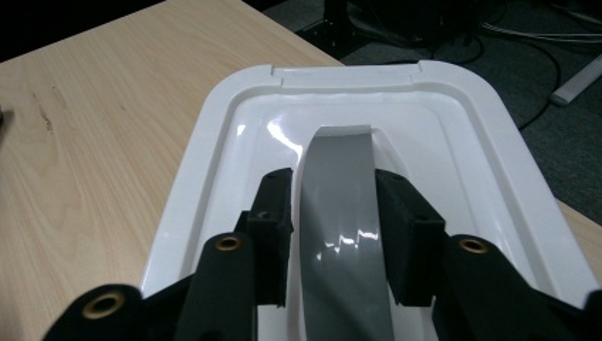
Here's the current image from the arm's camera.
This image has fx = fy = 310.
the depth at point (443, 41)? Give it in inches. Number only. 61.1
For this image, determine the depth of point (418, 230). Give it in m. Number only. 0.069
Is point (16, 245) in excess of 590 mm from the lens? nope
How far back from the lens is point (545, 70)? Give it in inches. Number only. 56.7
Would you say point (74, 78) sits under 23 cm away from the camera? nope
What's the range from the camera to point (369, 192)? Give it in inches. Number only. 3.6
